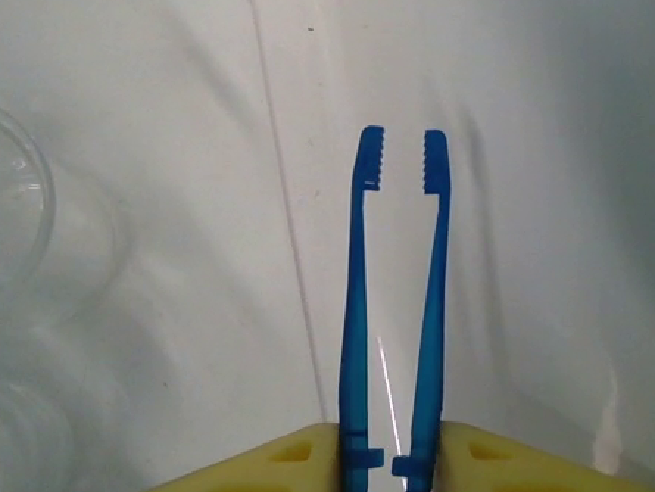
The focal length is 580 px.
Operator: checking depth order, the spot at (x=33, y=190) or the spot at (x=451, y=467) nearer the camera?
Robot: The spot at (x=451, y=467)
Operator: What's the depth of the spot at (x=144, y=398) in this frame?
Robot: Roughly 16.9 cm
Operator: Is it more than 9 cm from the camera to the spot at (x=295, y=254)? (Y/N)
Robot: Y
Operator: What's the distance to the spot at (x=81, y=174) from the camera position?
Robot: Roughly 17.7 cm
Operator: How far does the spot at (x=203, y=105) lie from the point of view of this shot?
Robot: Roughly 18.3 cm
Operator: If I'm looking through this camera, how far away is the spot at (x=246, y=299)?
Robot: Roughly 17.5 cm
Operator: what is distance between the spot at (x=203, y=105) and the spot at (x=81, y=174)
Robot: Roughly 4.1 cm
